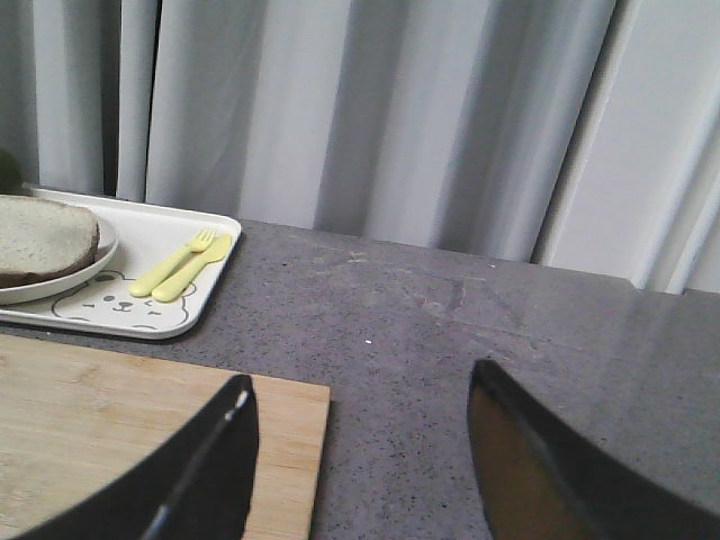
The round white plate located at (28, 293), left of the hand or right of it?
Easy: left.

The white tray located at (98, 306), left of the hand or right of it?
Easy: left.

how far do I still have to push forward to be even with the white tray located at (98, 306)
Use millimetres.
347 mm forward.

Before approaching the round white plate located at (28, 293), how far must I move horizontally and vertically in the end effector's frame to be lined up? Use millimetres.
Go 279 mm left and 121 mm down.

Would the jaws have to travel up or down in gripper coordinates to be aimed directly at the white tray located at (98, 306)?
Go down.

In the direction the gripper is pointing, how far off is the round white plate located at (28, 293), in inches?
The round white plate located at (28, 293): 12.9 in.

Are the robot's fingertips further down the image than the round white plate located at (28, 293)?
Yes.

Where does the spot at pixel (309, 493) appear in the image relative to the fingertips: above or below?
The spot at pixel (309, 493) appears below the fingertips in the image.

